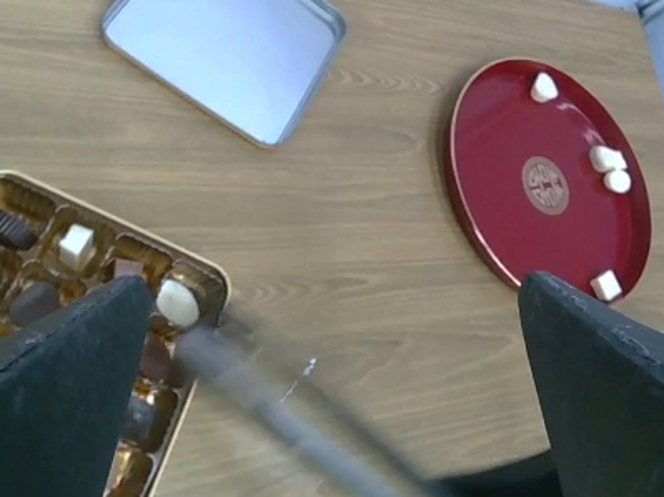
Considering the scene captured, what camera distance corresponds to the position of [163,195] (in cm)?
52.9

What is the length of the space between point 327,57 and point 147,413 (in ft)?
1.249

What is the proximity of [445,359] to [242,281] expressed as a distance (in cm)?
21.0

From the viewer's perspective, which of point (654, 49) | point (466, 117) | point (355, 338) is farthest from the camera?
point (654, 49)

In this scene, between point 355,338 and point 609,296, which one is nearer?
point 355,338

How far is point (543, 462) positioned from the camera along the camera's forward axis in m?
0.308

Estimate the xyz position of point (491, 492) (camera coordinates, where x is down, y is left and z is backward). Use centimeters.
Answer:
(11.5, -7.5, -31.1)

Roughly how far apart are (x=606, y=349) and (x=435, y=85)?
2.096 feet

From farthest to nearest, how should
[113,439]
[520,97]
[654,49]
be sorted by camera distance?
[654,49] > [520,97] > [113,439]

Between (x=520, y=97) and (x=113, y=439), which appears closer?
(x=113, y=439)

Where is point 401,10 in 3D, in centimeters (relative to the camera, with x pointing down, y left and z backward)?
(-26.8, -7.9, -71.5)

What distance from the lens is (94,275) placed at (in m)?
0.454

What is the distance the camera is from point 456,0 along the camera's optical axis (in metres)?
0.765

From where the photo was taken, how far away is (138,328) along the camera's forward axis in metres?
0.144

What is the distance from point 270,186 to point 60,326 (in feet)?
1.554

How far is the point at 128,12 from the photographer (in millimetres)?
556

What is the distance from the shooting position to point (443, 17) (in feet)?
2.447

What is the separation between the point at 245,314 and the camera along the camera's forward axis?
0.536m

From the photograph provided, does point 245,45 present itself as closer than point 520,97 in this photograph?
Yes

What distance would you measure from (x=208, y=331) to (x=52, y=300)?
0.108 m

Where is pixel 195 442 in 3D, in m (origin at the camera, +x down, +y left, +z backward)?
(0.144, 0.101, -0.490)

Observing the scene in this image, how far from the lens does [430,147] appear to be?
26.74 inches

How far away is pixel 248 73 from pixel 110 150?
0.152 metres
